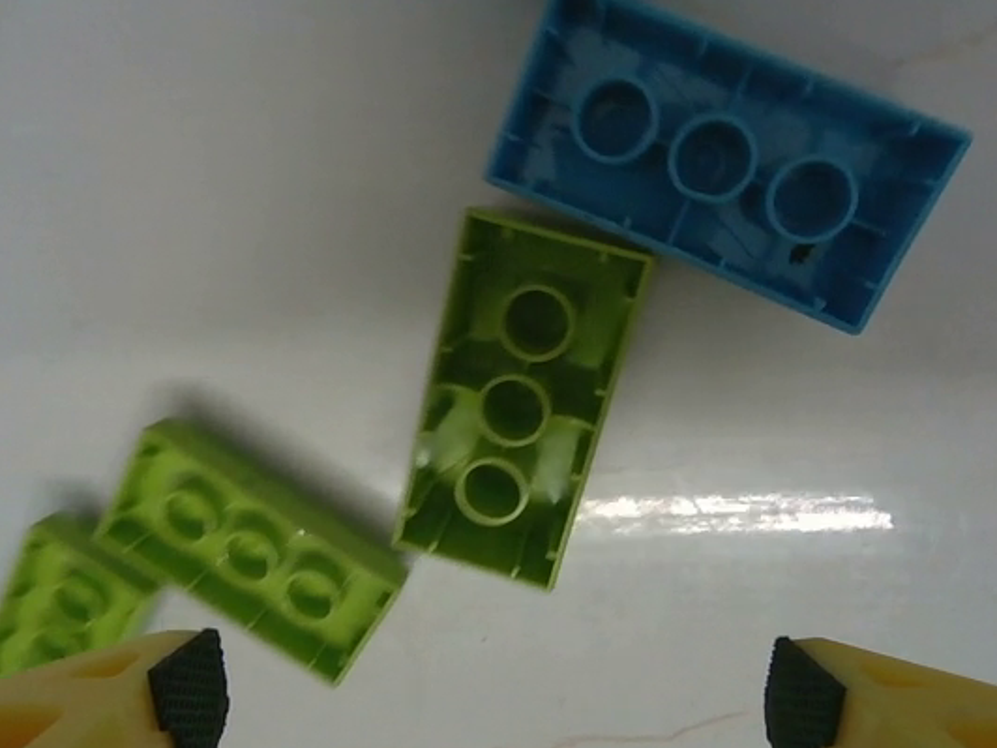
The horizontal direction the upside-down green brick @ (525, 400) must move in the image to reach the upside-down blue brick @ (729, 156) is right.
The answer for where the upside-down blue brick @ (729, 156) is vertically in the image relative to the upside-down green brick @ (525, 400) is up.
